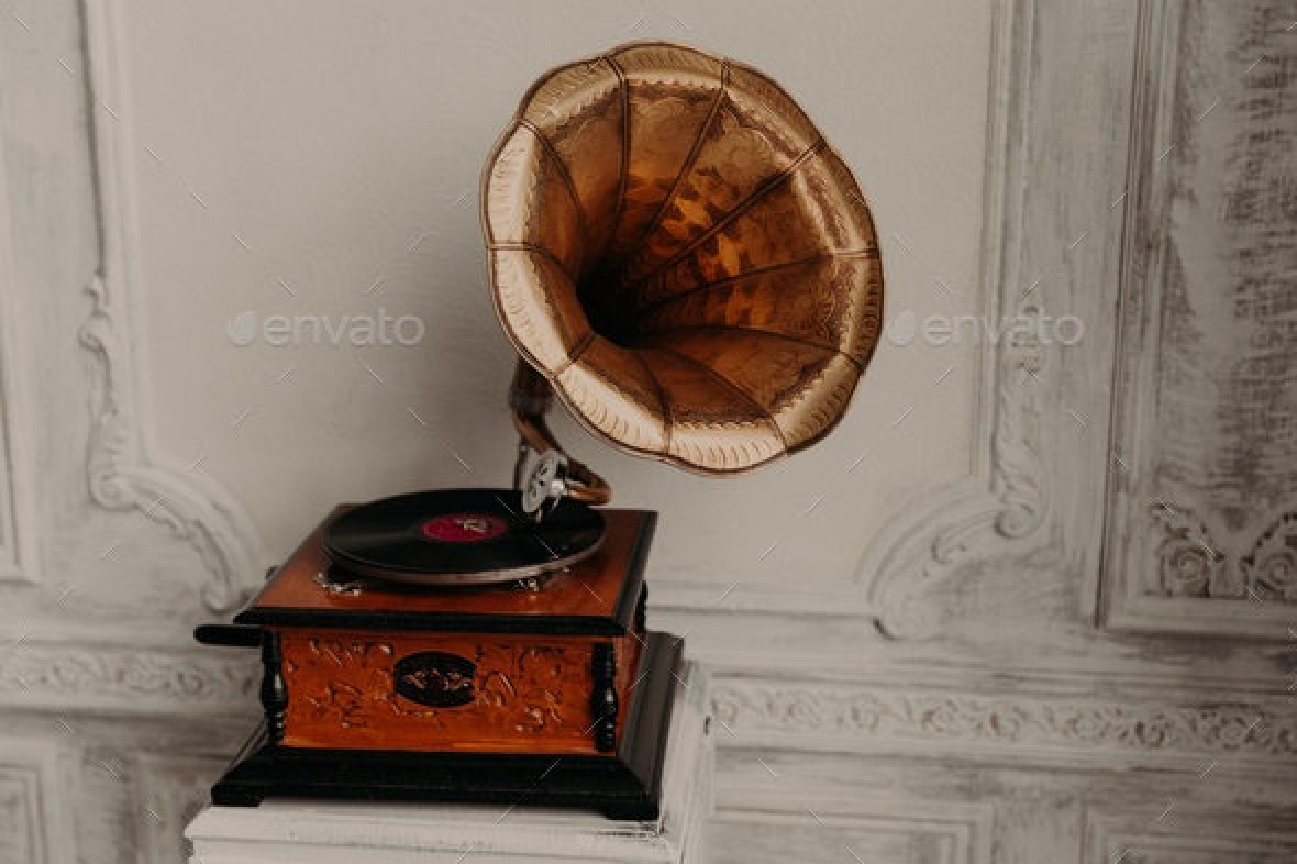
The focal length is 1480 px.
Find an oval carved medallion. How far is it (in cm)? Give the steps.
Pixel: (436, 678)
Edges: (392, 676), (471, 682)
Apparent size = √((471 - 392)² + (682 - 676)²) = 79 px
Physical size ≈ 6.8 cm
Depth = focal length · physical size / apparent size = 1480 · 6.8 / 79 = 127.4 cm
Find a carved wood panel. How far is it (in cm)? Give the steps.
Pixel: (442, 691)
Edges: (289, 687), (627, 691)
Apparent size = √((627 - 289)² + (691 - 687)²) = 338 px
Physical size ≈ 29.0 cm
Depth = focal length · physical size / apparent size = 1480 · 29.0 / 338 = 127.0 cm
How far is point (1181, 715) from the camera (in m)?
1.637
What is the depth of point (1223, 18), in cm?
149.3
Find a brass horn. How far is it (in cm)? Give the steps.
Pixel: (680, 262)
Edges: (579, 60), (777, 460)
Apparent size = √((777 - 579)² + (460 - 60)²) = 446 px
Physical size ≈ 41.1 cm
Depth = focal length · physical size / apparent size = 1480 · 41.1 / 446 = 136.4 cm
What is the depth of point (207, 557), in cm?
169.9
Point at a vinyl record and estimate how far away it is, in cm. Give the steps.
Pixel: (460, 537)
Edges: (324, 541), (603, 535)
Apparent size = √((603 - 324)² + (541 - 535)²) = 279 px
Physical size ≈ 24.8 cm
Depth = focal length · physical size / apparent size = 1480 · 24.8 / 279 = 131.6 cm
